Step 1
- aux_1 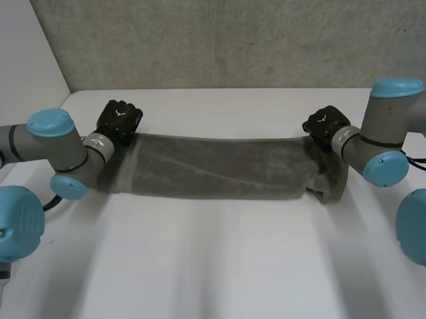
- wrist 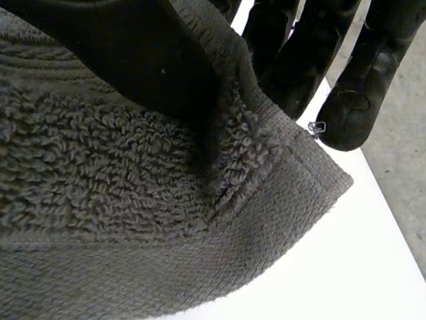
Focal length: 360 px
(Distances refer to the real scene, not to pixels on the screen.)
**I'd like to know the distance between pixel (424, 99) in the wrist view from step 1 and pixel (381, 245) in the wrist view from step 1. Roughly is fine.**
about 19 cm

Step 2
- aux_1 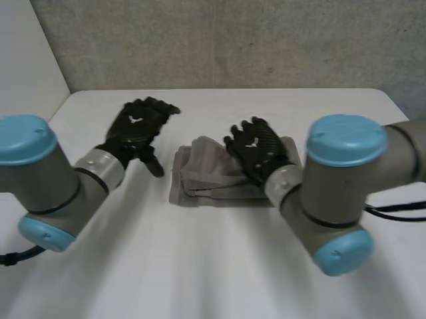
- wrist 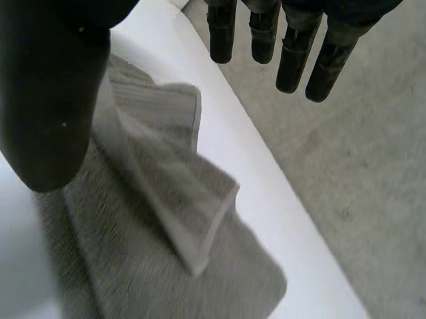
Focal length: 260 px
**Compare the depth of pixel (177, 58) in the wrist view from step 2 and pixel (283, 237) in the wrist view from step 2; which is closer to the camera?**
pixel (283, 237) in the wrist view from step 2

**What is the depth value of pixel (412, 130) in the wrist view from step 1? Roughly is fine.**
about 44 cm

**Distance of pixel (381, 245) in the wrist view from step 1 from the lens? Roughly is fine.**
about 41 cm

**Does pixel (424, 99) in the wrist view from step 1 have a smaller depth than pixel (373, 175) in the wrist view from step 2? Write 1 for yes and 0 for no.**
1

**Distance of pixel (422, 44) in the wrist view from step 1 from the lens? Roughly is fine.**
about 42 cm

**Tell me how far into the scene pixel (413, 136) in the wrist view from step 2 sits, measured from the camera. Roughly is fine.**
about 52 cm

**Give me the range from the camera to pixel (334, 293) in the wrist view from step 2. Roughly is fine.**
about 49 cm

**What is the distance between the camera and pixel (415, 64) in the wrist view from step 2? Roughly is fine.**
about 52 cm

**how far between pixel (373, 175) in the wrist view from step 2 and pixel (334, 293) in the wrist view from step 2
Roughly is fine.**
about 25 cm

